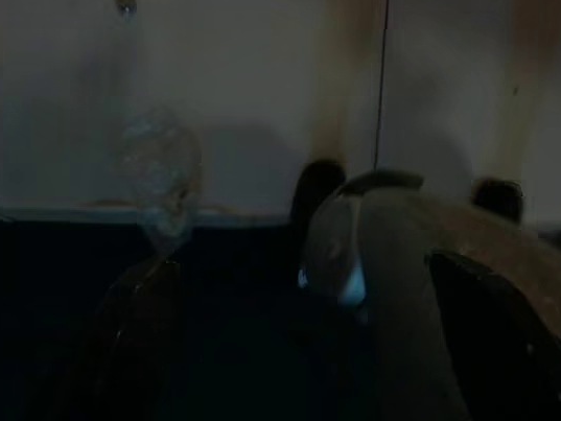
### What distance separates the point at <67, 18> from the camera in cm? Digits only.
57.2

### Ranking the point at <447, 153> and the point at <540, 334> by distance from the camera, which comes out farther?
point at <447, 153>

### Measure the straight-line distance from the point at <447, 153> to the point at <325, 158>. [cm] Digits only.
18.0

